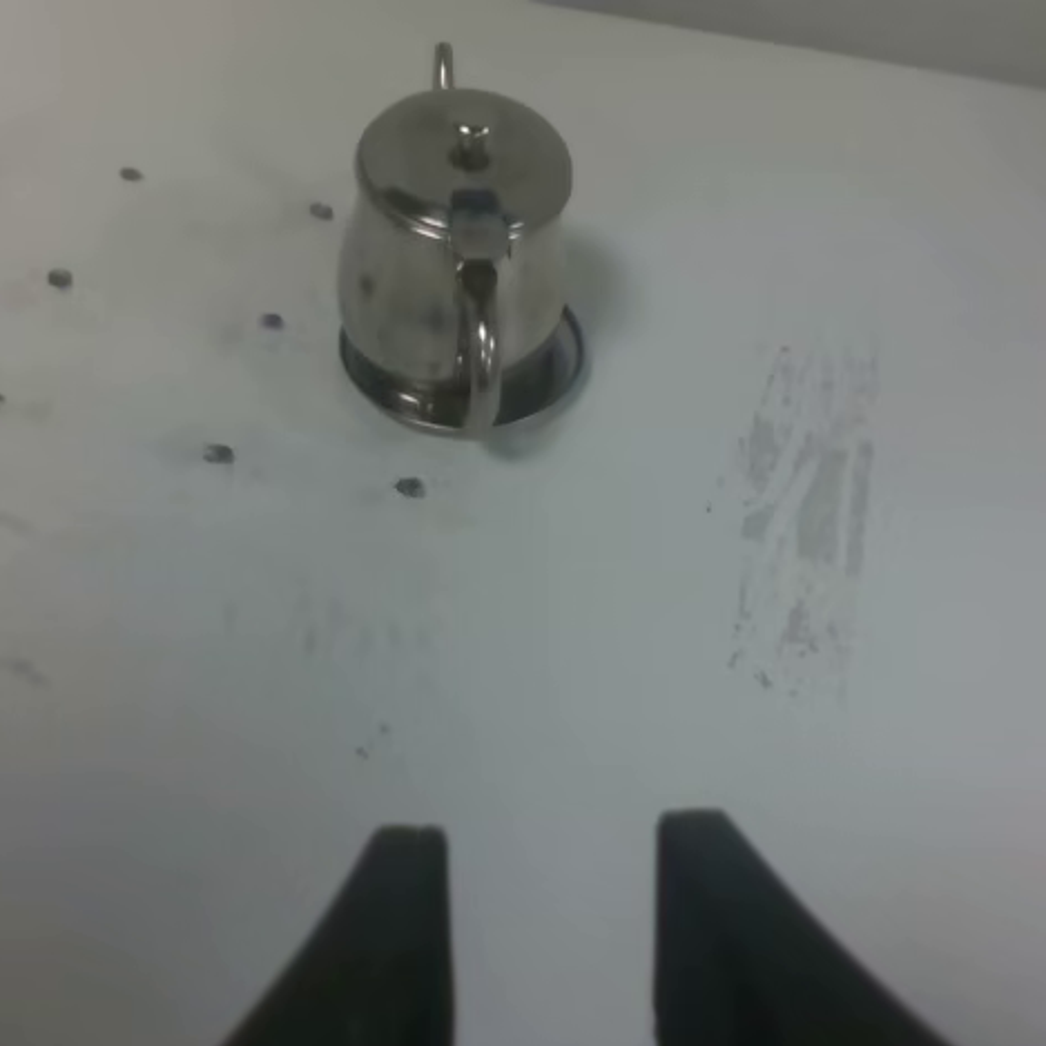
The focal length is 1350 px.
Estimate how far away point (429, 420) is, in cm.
49.2
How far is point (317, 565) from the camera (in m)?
0.458
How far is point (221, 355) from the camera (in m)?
0.517
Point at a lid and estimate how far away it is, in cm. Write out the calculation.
Pixel: (447, 143)
Opposite edges: (357, 161), (569, 161)
Size in the image = 569 - 357 = 212 px
True size ≈ 7.0 cm
Depth = focal length · true size / size in the image = 1350 · 7.0 / 212 = 44.6 cm
